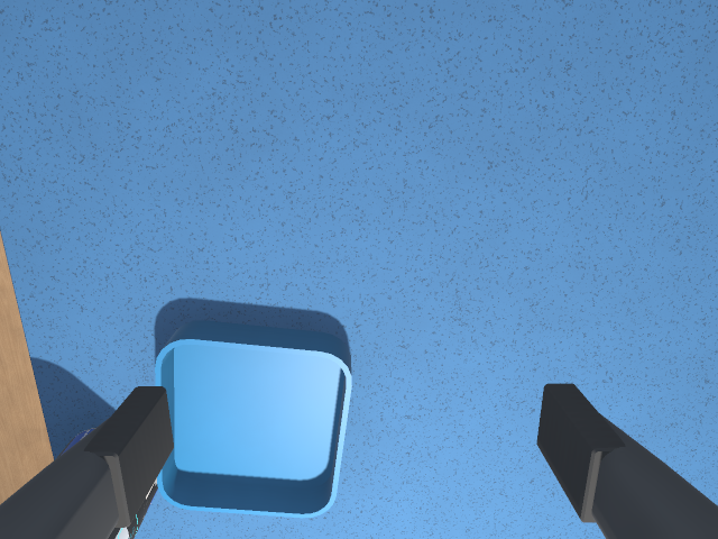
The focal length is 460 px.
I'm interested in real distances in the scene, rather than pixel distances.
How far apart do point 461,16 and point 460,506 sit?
0.360 m

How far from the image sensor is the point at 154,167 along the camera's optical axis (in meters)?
0.284

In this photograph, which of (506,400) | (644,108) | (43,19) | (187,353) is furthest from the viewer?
(506,400)

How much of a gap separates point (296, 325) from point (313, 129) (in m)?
0.131

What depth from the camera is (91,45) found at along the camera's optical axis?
0.261m

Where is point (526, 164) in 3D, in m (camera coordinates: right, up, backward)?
(0.106, 0.066, -0.291)

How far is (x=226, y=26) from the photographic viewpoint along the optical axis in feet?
0.854

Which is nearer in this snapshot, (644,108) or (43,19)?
(43,19)

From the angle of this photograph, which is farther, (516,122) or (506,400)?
(506,400)

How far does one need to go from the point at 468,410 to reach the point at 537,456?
0.074 m

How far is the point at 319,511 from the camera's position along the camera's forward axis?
1.123 ft

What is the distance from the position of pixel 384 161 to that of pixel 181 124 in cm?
12.4

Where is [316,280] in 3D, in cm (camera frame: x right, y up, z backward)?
(-2.8, -0.7, -31.2)

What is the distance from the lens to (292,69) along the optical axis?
269mm

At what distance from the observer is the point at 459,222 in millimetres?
302

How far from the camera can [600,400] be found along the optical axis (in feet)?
1.152

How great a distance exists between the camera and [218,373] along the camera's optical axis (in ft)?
1.081
